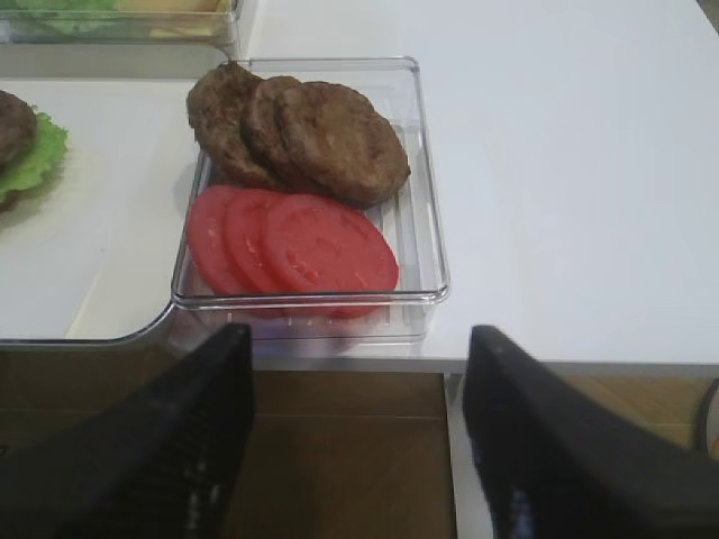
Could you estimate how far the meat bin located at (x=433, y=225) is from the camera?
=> About 33.7cm
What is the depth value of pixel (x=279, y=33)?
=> About 47.3cm
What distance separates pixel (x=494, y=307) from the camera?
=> About 31.2cm
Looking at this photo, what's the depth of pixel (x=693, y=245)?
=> About 34.0cm
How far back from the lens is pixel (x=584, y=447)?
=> About 7.0cm
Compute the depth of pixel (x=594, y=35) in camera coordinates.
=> About 47.6cm
